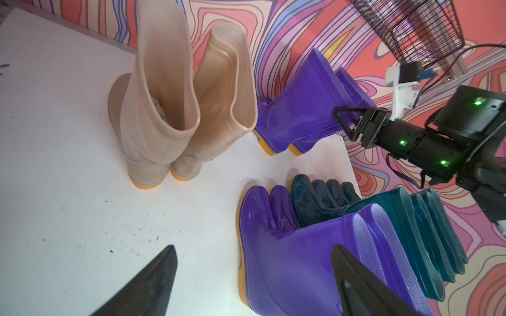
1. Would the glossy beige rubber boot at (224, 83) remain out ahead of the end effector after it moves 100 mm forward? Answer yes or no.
Yes
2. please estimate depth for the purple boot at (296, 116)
446 mm
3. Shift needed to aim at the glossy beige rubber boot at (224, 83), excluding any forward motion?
Left: 39 mm / up: 62 mm
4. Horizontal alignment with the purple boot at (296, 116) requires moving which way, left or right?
Right
